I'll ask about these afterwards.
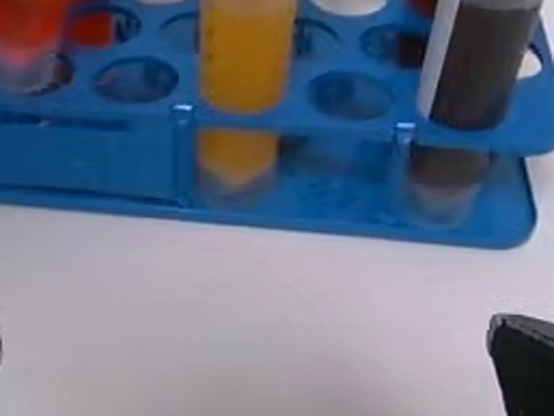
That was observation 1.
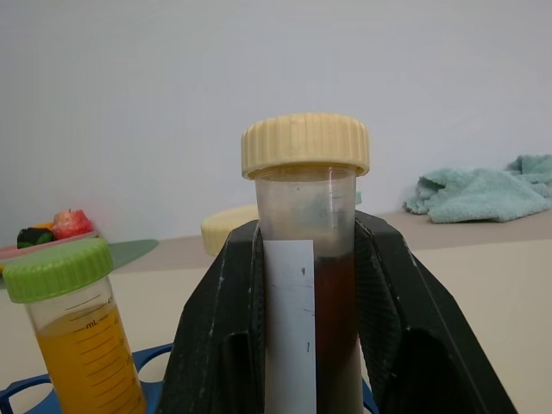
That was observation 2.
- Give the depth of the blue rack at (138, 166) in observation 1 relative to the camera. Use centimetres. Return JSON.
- {"result_cm": 28.1}
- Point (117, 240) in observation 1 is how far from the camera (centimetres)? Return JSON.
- {"result_cm": 28.7}
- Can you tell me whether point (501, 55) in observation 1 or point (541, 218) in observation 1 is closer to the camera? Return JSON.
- {"result": "point (501, 55) in observation 1"}
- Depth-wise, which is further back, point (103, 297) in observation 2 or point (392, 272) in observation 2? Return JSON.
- {"result": "point (103, 297) in observation 2"}
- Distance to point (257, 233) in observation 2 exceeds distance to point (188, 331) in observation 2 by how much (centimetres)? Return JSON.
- {"result_cm": 2.4}
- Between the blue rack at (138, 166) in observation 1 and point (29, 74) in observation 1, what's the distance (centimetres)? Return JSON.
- {"result_cm": 4.6}
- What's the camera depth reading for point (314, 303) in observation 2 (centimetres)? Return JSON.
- {"result_cm": 7.7}
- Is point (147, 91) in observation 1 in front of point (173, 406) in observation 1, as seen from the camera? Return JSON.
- {"result": false}
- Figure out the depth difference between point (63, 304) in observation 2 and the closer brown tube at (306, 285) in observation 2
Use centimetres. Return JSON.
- {"result_cm": 4.3}
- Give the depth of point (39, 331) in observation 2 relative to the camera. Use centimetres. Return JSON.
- {"result_cm": 12.3}
